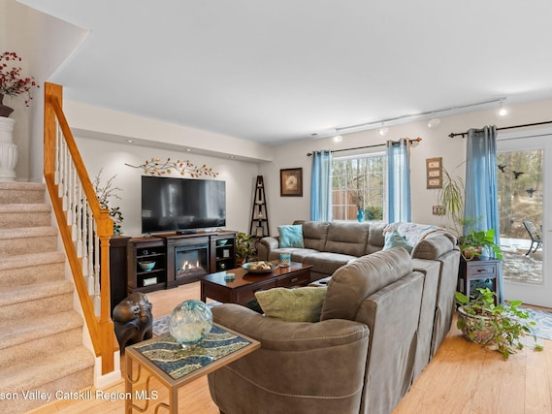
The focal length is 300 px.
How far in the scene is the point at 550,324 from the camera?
291cm

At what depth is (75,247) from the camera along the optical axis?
7.82ft

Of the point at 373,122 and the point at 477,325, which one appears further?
the point at 373,122

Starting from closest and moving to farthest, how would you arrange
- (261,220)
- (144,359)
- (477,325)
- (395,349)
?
(144,359) → (395,349) → (477,325) → (261,220)

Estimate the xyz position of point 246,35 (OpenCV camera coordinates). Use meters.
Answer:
(-0.21, -1.24, 2.15)

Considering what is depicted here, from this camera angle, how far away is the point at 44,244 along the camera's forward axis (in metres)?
2.54

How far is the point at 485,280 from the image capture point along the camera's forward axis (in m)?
3.30

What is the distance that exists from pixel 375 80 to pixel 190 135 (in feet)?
9.73

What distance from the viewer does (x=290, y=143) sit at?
5836 millimetres

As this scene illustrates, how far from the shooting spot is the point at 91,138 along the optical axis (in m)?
4.14

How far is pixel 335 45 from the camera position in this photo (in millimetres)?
2251

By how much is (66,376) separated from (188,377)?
4.94 feet

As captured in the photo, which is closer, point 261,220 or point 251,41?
point 251,41

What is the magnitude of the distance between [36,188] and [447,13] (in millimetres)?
3663

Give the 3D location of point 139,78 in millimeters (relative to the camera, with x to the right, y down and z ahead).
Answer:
(-1321, -1253, 2917)

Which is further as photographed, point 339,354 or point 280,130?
point 280,130

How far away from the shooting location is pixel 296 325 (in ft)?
4.46

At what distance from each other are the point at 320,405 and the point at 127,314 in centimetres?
178

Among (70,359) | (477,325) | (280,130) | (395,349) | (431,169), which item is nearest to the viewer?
(395,349)

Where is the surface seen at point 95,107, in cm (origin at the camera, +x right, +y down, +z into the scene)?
(-223, -124, 375)

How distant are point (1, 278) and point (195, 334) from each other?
1948 millimetres

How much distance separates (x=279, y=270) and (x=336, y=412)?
213cm

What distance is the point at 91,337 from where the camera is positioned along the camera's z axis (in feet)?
6.75
